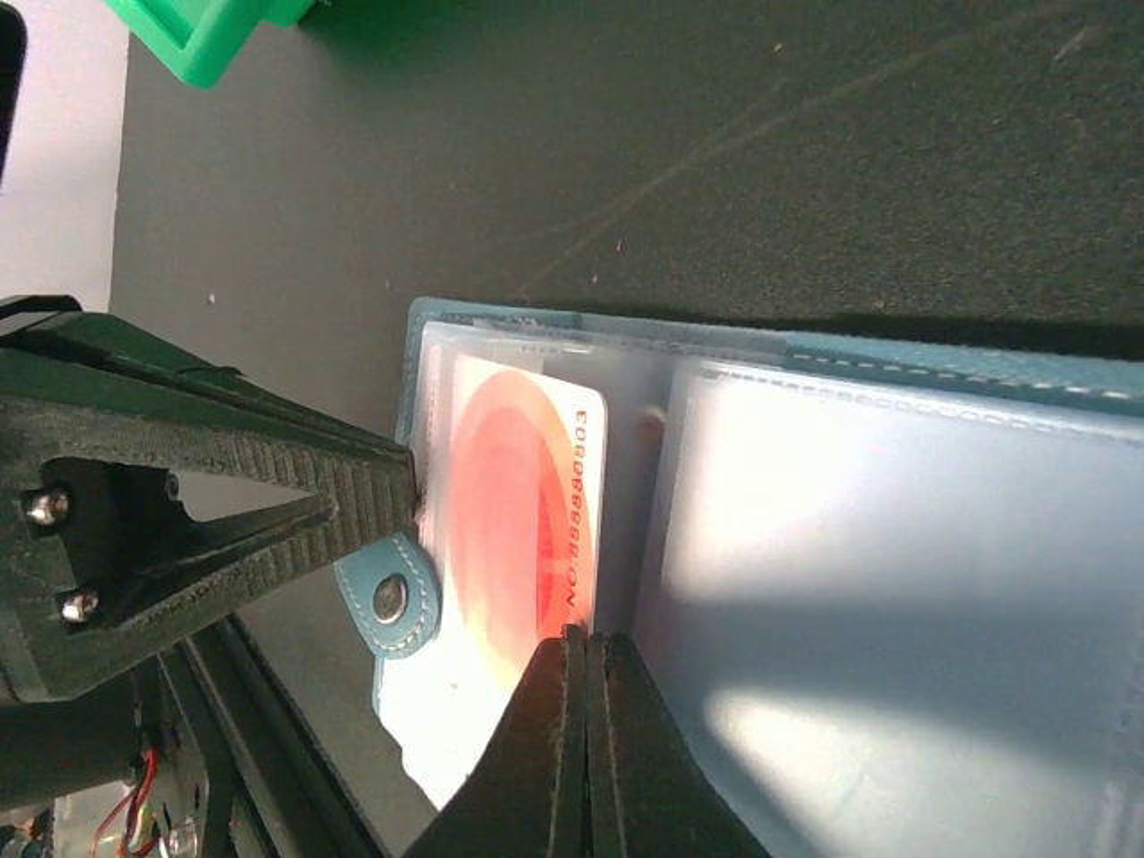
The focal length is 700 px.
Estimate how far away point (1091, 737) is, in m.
0.07
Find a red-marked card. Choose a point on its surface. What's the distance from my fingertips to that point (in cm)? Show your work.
Where the fingertips would meet: pixel (585, 674), depth ~ 9.6 cm
Red-marked card: pixel (526, 451), depth ~ 11.1 cm
Forward = object depth - fingertip depth = 11.1 - 9.6 = 1.5 cm
Right of the fingertips ~ -0.9 cm
Down from the fingertips ~ -3.0 cm
Straight-line distance = sqrt(forward**2 + right**2 + down**2) = sqrt(1.5**2 + (-0.9)**2 + (-3.0)**2) = 3.5 cm
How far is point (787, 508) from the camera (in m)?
0.09
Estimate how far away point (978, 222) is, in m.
0.08
